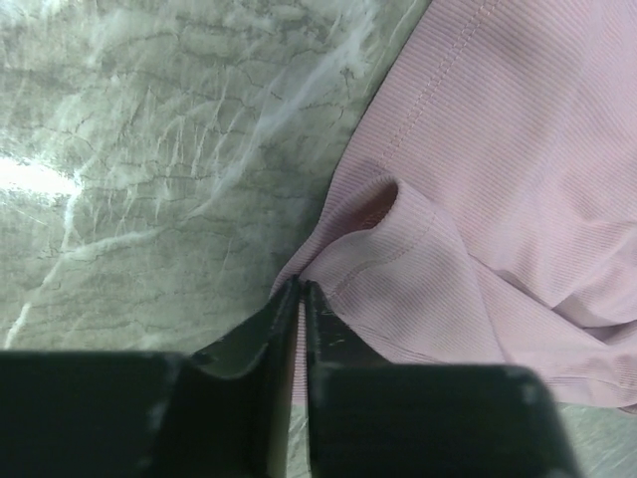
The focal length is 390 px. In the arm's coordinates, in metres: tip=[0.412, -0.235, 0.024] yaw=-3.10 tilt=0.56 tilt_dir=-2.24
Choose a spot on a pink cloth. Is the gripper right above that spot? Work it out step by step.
Pink cloth: at (474, 238)
Where the gripper would land: (293, 275)
Error right in the image ≈ 0.075 m
Error up in the image ≈ 0.012 m
Image right, in the arm's axes = (cos(yaw), sin(yaw)) = (cos(-3.10), sin(-3.10)) = (-0.999, -0.042)
Image up, in the arm's axes = (-sin(yaw), cos(yaw)) = (0.042, -0.999)
Move = error right × image right + error up × image up = 0.075 × (-0.999, -0.042) + 0.012 × (0.042, -0.999) = (-0.074, -0.015) m
Goal = tip + move = (0.412, -0.235) + (-0.074, -0.015) = (0.338, -0.250) m
Length of the move = √((-0.074)² + (-0.015)²) = 0.076 m
Lined up (within 0.02 m)? 0.076 ≥ 0.02, so no
